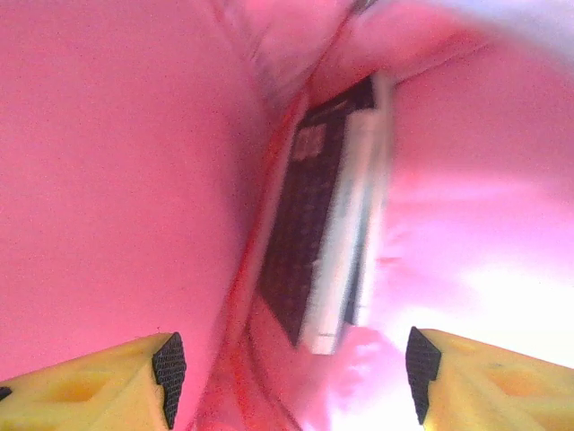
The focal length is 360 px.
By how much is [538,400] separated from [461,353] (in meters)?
0.017

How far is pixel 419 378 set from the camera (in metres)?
0.085

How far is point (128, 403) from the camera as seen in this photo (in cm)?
6.5

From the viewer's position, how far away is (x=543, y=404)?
56mm

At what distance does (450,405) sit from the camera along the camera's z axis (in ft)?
0.227

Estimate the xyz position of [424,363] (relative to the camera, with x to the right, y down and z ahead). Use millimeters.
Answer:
(32, 33, 81)

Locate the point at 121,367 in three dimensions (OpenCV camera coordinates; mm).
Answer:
(-33, 30, 71)

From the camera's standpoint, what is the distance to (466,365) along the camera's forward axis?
68mm

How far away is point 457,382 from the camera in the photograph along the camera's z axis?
66mm

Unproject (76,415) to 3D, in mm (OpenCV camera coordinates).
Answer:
(-33, 31, 56)

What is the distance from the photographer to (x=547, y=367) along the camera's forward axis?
6.7 cm

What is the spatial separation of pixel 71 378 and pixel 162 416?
0.023 metres

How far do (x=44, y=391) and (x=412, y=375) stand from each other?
0.081 m

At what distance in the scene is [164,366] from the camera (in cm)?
8.2

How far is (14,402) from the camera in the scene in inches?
2.35
